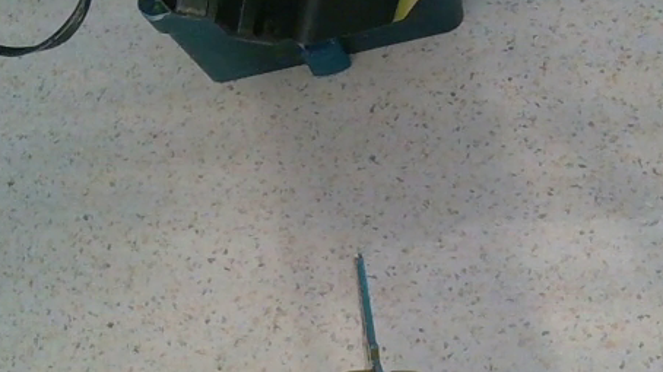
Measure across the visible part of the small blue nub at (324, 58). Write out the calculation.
Real span ≈ 2.6 cm
Endpoints: (306, 63), (348, 52)
Span in the image = √((348 − 306)² + (63 − 52)²) = 43 px
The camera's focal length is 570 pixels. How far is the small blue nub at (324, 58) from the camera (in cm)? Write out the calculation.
Distance from the camera = focal length × real span / span in the image = 570 × 2.6 / 43 = 34.5 cm
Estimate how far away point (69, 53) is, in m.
0.42
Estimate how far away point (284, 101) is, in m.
0.36
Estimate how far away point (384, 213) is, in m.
0.32
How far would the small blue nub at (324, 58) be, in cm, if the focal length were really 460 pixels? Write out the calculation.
Distance from the camera = focal length × real span / span in the image = 460 × 2.6 / 43 = 27.8 cm
